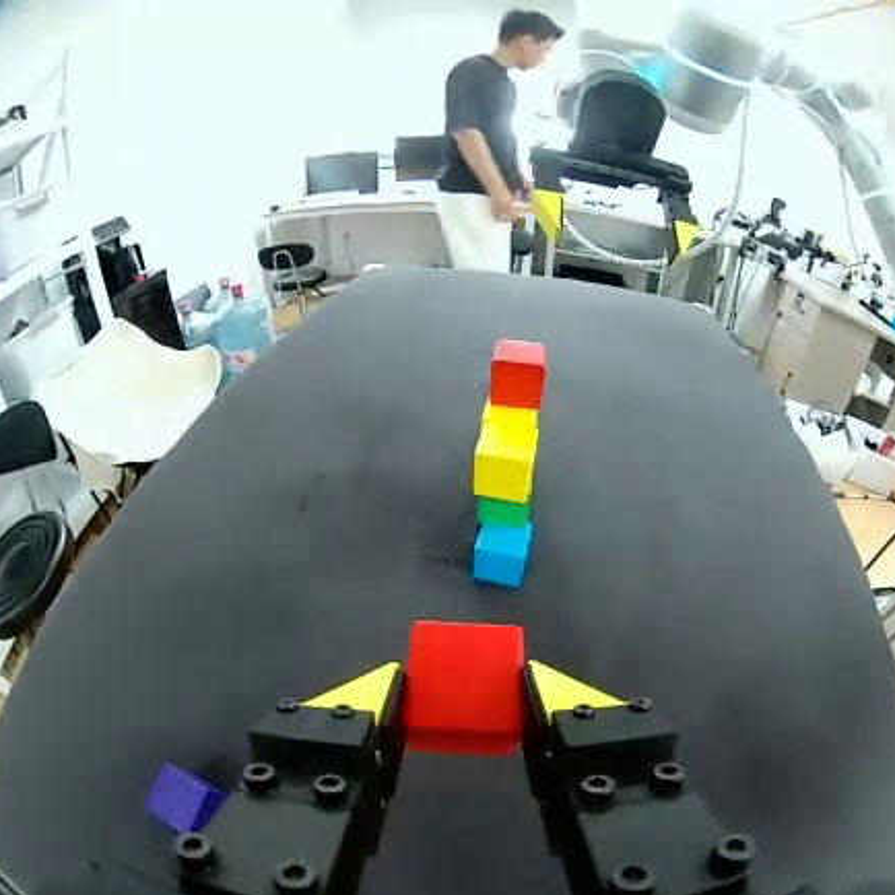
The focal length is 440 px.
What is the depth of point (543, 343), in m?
0.520
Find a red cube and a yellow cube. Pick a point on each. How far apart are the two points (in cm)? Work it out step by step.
Red cube: pixel (520, 359), depth: about 23.5 cm
Yellow cube: pixel (508, 448), depth: about 22.6 cm
Offset in the image plane: about 5.3 cm
Depth offset = 23.5 - 22.6 = 0.9 cm
Distance = sqrt(offset in the image plane^2 + depth offset^2) = sqrt(5.3^2 + 0.9^2) = 5.4 cm
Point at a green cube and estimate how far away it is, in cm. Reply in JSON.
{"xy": [508, 514], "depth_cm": 25.7}
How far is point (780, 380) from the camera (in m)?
1.639
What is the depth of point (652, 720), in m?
0.071
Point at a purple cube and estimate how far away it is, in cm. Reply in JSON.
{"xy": [182, 799], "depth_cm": 13.9}
